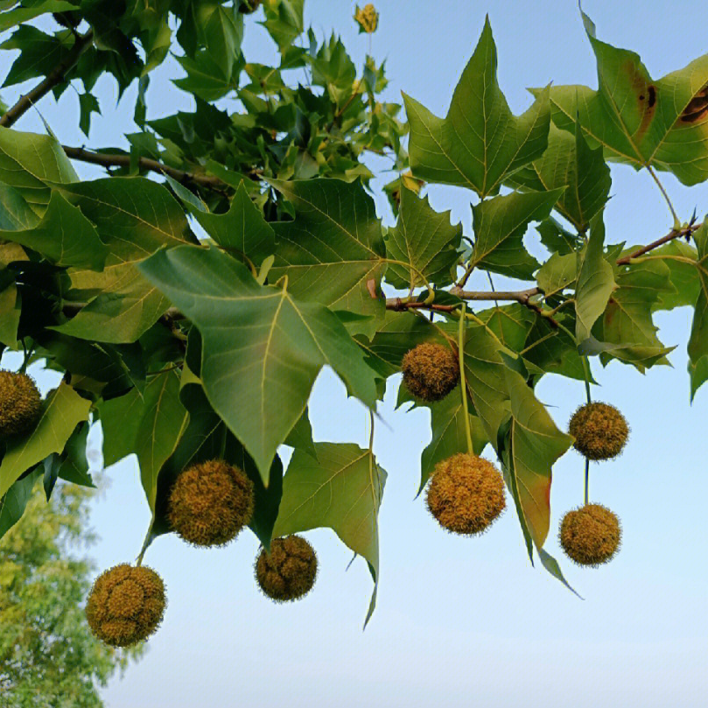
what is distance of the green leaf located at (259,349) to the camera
Its depth is about 335mm.

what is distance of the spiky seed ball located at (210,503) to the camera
Its depth is about 374mm.

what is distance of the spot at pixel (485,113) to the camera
Its depth is about 425mm.

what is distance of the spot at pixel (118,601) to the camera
Its depth is about 410mm.

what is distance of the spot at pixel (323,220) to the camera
Its depth is about 418mm.

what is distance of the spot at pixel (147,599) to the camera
Its depth is about 413mm.

